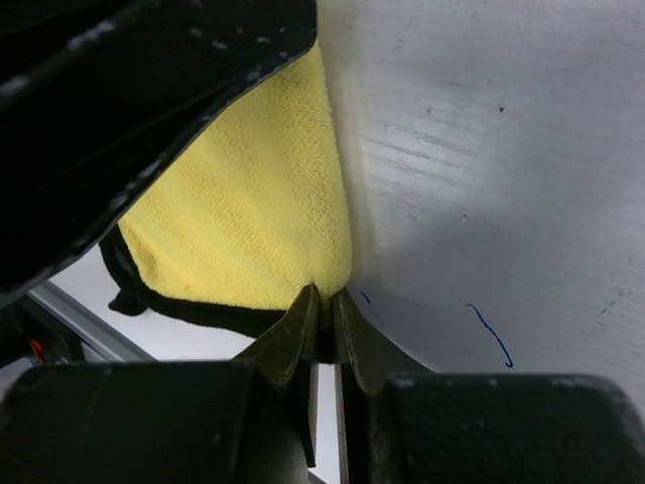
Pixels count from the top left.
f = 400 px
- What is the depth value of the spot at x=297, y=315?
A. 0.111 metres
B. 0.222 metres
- A
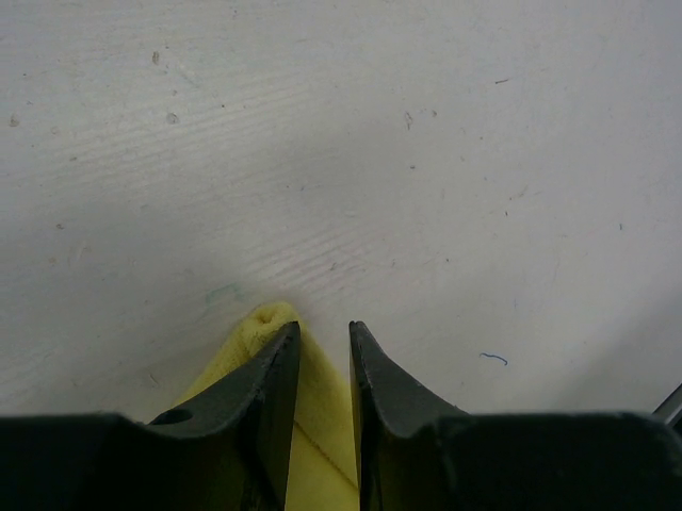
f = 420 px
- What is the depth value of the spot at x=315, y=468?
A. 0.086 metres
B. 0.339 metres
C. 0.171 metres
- C
